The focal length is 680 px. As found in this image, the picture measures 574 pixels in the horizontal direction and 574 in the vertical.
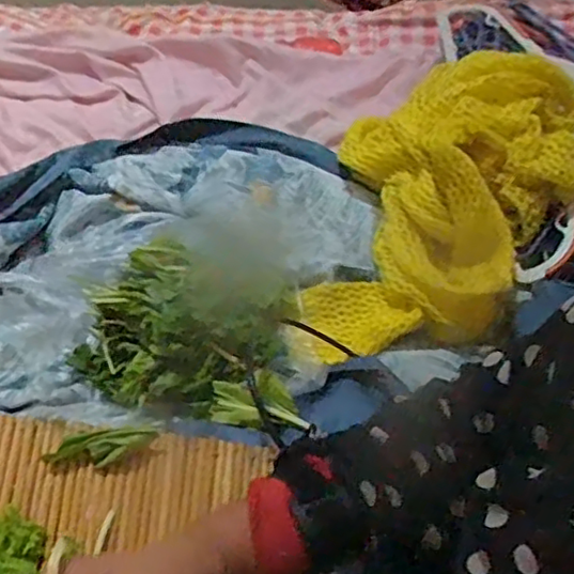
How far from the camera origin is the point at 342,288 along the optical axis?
63.9cm

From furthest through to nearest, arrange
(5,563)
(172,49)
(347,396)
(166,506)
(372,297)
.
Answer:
(172,49)
(372,297)
(347,396)
(166,506)
(5,563)

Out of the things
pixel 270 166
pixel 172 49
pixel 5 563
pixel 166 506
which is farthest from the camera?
pixel 172 49

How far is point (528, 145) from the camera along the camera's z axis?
0.67 m

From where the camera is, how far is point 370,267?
657mm

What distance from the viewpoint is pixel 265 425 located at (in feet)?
1.72

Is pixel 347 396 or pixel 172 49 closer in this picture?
pixel 347 396

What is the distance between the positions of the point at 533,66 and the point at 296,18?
36.6 centimetres

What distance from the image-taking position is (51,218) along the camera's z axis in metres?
0.71

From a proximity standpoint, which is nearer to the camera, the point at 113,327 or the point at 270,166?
the point at 113,327

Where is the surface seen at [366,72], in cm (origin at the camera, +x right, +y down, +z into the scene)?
(9.7, -26.3, 84.8)

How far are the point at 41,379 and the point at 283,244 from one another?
25.9 cm

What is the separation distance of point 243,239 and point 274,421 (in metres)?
0.20

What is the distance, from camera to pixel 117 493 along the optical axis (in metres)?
0.42

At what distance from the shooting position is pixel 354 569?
365 millimetres

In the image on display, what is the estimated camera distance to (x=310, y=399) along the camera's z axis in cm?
54.5

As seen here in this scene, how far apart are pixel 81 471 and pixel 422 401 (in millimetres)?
217

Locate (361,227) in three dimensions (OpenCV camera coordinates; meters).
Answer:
(0.076, -0.060, 0.694)

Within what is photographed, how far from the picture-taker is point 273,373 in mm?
550

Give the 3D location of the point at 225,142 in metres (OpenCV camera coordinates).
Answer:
(-0.071, -0.164, 0.780)

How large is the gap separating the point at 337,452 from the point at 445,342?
25.0 centimetres

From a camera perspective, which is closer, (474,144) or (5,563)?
(5,563)

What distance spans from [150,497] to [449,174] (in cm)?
39.9
